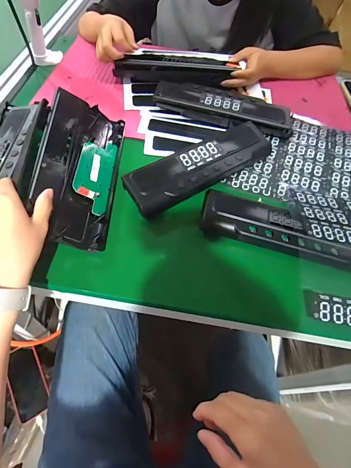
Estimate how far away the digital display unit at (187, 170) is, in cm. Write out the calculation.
Opposite edges: (132, 199), (260, 131)
Actual span ≈ 22.7 cm
Apparent span = sqrt((260 - 132)^2 + (199 - 131)^2) = 145 px
Focal length ≈ 290 px
Distance from the camera = focal length * actual span / apparent span = 290 * 22.7 / 145 = 45.4 cm
